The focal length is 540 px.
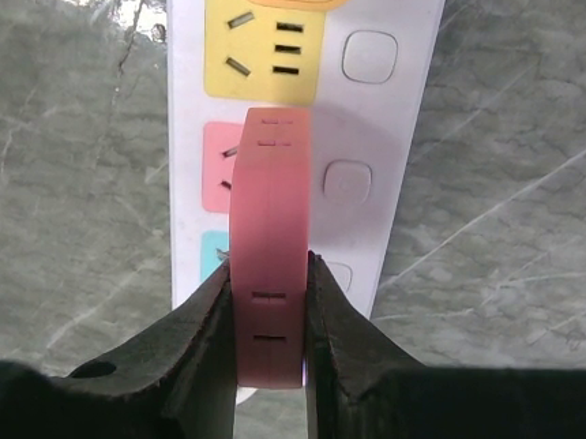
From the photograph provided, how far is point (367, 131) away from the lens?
0.168 metres

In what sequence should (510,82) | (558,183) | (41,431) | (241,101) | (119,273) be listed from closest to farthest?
(41,431), (241,101), (510,82), (558,183), (119,273)

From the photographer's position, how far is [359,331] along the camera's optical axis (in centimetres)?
9.3

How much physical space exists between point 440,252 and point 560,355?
90 millimetres

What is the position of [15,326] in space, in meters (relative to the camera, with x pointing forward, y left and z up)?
(0.262, 0.136, -0.052)

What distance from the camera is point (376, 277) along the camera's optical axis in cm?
20.1

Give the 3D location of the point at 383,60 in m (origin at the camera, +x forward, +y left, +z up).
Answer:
(0.156, -0.026, 0.046)

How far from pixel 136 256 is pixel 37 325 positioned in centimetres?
7.1

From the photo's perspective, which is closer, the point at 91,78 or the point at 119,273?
the point at 91,78

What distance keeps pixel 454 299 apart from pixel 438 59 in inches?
4.37

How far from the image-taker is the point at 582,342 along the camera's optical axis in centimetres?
25.6

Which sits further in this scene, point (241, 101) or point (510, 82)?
point (510, 82)

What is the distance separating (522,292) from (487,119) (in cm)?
8.8

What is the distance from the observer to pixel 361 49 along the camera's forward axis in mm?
154

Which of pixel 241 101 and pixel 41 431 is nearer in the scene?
pixel 41 431

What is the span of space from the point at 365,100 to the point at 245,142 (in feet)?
0.176

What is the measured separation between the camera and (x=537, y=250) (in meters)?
0.227

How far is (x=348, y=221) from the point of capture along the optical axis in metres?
0.187

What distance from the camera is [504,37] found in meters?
0.180

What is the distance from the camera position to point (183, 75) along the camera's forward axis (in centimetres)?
16.0

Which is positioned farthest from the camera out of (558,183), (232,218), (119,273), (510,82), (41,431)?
(119,273)

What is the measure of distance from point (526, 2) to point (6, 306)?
0.255 meters

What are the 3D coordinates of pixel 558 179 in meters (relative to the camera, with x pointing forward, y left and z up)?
(0.208, -0.103, 0.016)
